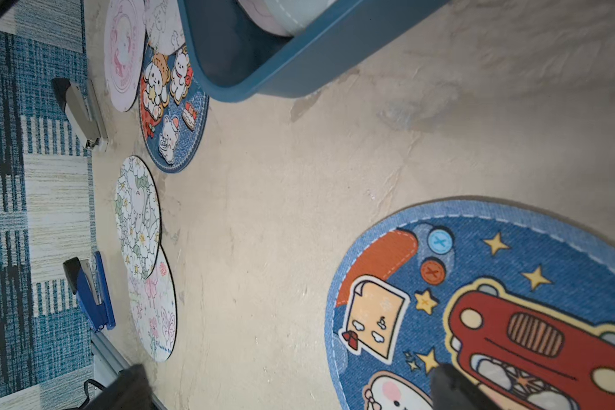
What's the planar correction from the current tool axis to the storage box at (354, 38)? That's 2.9 cm to the right and 9.5 cm up.
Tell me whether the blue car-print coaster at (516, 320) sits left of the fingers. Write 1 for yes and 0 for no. 0
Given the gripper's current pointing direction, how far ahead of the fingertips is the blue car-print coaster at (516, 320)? Close to 4.8 cm.
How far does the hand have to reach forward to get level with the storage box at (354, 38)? It's 10.3 cm.
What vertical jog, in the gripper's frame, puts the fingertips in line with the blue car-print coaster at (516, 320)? For the arm to point straight at the blue car-print coaster at (516, 320), its up/down shift in the tool frame is 2.0 cm down.
